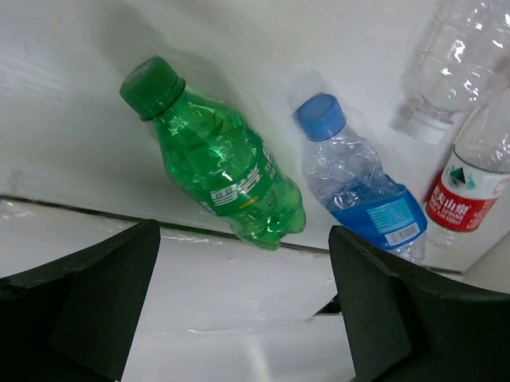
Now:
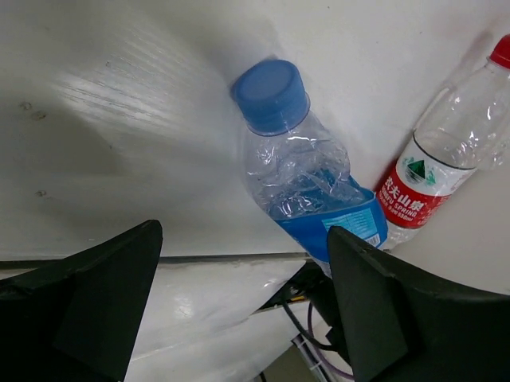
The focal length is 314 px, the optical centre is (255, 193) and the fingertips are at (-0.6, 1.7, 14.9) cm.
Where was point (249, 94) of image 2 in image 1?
[305, 115]
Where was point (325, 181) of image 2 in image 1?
[365, 177]
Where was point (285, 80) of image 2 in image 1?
[328, 105]
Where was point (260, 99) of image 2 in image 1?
[312, 118]
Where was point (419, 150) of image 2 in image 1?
[458, 160]
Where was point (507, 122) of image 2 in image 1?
out of view
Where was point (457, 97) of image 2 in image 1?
[488, 112]
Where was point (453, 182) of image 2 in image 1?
[494, 186]
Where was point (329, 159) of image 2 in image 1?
[364, 158]
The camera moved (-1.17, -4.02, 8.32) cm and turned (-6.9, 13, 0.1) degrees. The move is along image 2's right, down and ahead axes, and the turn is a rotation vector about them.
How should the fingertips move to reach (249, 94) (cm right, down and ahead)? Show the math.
In image 1: (305, 115)
Lens distortion: small
Without the rotation = (305, 115) rotated by (6.9, -13, -0.1) degrees = (234, 74)
Parallax in y = 74 − 94 = -20 px
Pixels from centre = 74 − 193 = -119 px
Depth = (focal length × move down − pixels from centre × move ahead) / parallax = (314 × (-4.02) − (-119) × 8.32) / (-20) = (-1262.28 − (-990.08)) / (-20) = -272.2 / (-20) = 13.6 cm
Right of the camera = (x − centre x) × depth / focal length = (249 − 255) × 13.6 / 314 = -0.3 cm
Down from the camera = (y − centre y) × depth / focal length = (94 − 193) × 13.6 / 314 = -4.3 cm
Offset = (right, down, depth) − fingertips = (-0.3, -4.3, 13.6) − (-0.6, 1.7, 14.9) = (0.3, -6.0, -1.3) cm
Would the fingertips close on that exact spot? no
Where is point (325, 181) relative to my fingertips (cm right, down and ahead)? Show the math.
In image 1: (365, 177)
Lens distortion: small
Without the rotation = (365, 177) rotated by (6.9, -13, -0.1) degrees = (290, 140)
Parallax in y = 140 − 181 = -41 px
Pixels from centre = 140 − 193 = -53 px
Depth = (focal length × move down − pixels from centre × move ahead) / parallax = (314 × (-4.02) − (-53) × 8.32) / (-41) = (-1262.28 − (-440.96)) / (-41) = -821.32 / (-41) = 20.0 cm
Right of the camera = (x − centre x) × depth / focal length = (325 − 255) × 20.0 / 314 = 4.5 cm
Down from the camera = (y − centre y) × depth / focal length = (181 − 193) × 20.0 / 314 = -0.8 cm
Offset = (right, down, depth) − fingertips = (4.5, -0.8, 20.0) − (-0.6, 1.7, 14.9) = (5.1, -2.5, 5.1) cm
Would the fingertips close on that exact spot? no
